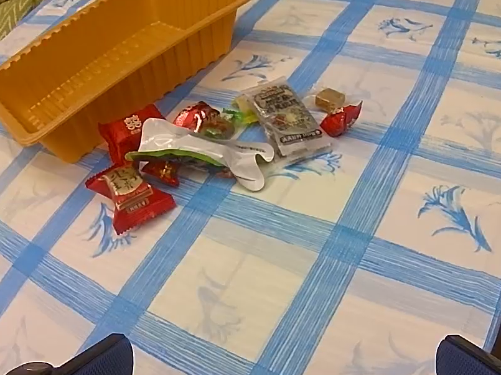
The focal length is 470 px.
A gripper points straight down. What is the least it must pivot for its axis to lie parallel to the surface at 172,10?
About 16°
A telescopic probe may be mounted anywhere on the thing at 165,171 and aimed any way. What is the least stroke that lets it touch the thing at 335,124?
About 124 millimeters
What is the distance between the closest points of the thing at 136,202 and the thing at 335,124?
About 133 millimeters
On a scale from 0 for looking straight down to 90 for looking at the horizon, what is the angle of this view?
About 43°
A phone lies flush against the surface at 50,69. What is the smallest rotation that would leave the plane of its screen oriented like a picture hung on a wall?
About 15°
